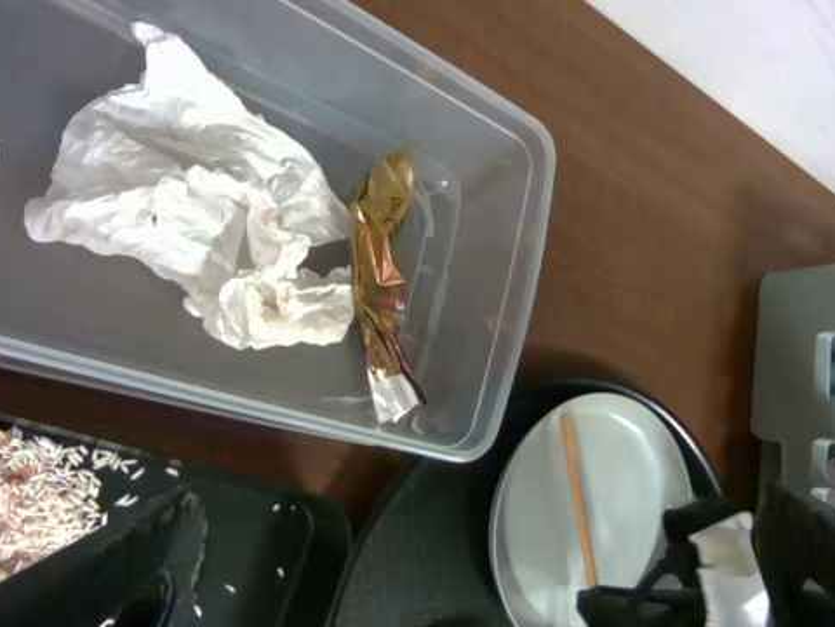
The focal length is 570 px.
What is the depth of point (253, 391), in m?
0.311
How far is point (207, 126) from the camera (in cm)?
30.4
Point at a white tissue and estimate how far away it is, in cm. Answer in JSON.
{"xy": [180, 176], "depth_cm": 26.3}
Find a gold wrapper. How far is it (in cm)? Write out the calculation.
Location: (381, 202)
Edge pixels: (380, 160), (392, 421)
Apparent span = sqrt((392 - 380)^2 + (421 - 160)^2) = 261 px
Real span: about 15.2 cm
Depth = focal length * real span / apparent span = 570 * 15.2 / 261 = 33.2 cm
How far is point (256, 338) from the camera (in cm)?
28.9
